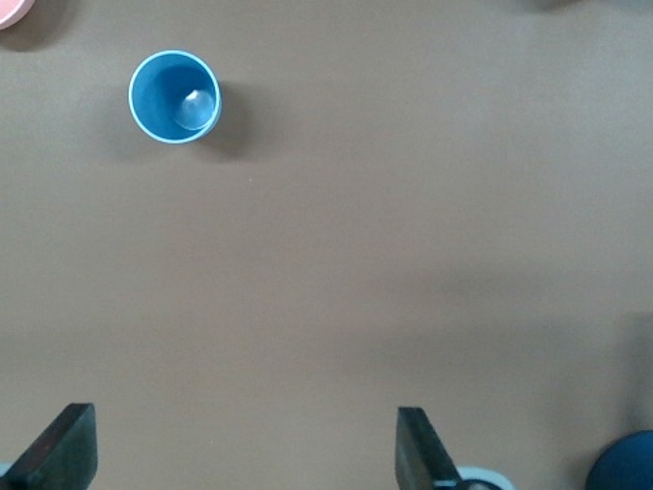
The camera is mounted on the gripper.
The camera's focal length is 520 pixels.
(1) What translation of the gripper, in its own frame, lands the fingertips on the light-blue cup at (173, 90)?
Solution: 100 mm left, 162 mm up and 383 mm forward in the gripper frame.
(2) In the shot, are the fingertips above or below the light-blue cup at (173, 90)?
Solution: The fingertips appear below the light-blue cup at (173, 90) in the shot.
